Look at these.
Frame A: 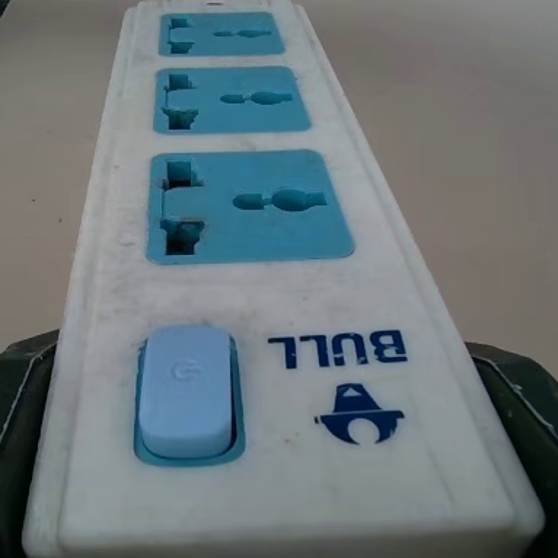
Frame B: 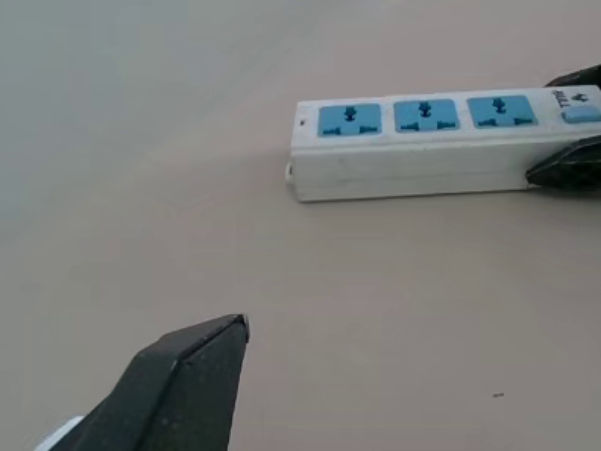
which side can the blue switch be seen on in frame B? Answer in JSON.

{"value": "right"}

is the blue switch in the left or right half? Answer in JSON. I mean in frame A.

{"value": "left"}

